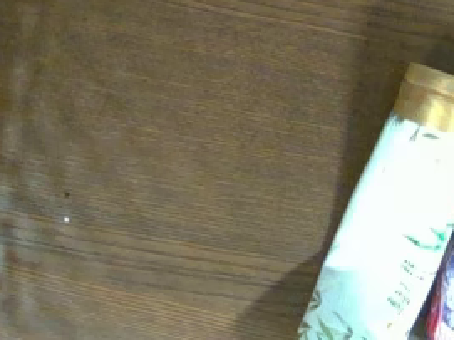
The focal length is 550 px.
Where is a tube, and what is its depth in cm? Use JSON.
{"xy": [387, 248], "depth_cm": 27.5}
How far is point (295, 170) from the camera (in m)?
0.314
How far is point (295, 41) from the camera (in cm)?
30.7
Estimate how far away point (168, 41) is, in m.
0.316
